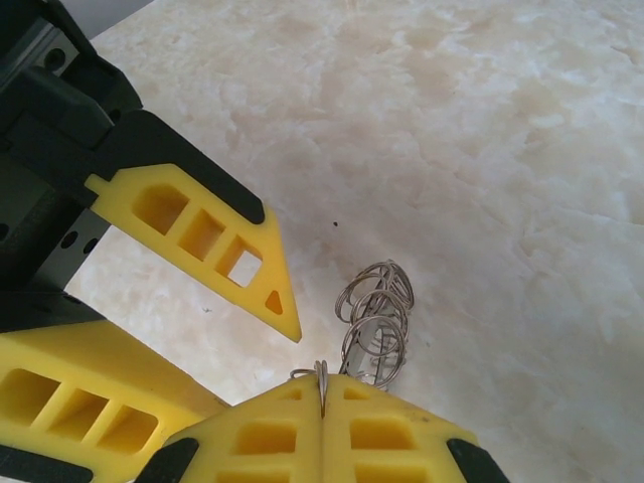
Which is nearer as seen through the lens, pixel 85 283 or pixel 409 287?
pixel 409 287

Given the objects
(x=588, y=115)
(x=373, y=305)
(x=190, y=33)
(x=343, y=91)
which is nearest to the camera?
(x=373, y=305)

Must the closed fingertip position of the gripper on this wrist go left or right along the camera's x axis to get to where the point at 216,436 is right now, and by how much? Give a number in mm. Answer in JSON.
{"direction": "left", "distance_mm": 18}

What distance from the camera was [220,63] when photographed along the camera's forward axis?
44.0 cm

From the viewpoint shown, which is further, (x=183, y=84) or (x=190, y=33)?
(x=190, y=33)

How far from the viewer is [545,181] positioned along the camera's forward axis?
29.9 centimetres

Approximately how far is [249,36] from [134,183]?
17.02 inches

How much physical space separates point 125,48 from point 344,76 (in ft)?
0.97

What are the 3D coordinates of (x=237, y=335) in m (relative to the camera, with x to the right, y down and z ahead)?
(-0.061, 0.064, 0.284)

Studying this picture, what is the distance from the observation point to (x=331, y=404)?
0.247 feet

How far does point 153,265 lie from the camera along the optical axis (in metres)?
0.33

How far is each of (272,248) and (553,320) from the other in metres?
0.22

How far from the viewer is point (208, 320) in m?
0.29

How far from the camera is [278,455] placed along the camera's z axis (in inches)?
2.37

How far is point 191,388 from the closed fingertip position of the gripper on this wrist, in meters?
0.04

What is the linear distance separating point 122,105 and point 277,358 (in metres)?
0.20

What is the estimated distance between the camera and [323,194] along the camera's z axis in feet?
1.08

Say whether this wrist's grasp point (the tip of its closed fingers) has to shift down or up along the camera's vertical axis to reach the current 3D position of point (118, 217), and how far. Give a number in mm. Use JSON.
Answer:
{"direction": "up", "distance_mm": 42}

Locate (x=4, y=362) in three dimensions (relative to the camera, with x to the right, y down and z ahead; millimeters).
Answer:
(-65, 24, 80)

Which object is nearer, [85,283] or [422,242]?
[422,242]

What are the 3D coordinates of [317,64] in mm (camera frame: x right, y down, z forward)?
(-5, -188, 410)

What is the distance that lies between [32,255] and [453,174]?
0.929ft

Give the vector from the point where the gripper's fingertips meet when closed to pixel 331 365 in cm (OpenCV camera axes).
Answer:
(0.6, 4.4, 16.9)

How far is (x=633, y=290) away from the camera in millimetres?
251

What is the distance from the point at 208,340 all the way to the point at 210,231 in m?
0.20

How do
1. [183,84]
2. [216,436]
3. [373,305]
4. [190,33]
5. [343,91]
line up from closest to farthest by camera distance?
1. [216,436]
2. [373,305]
3. [343,91]
4. [183,84]
5. [190,33]

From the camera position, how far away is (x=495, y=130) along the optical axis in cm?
33.0
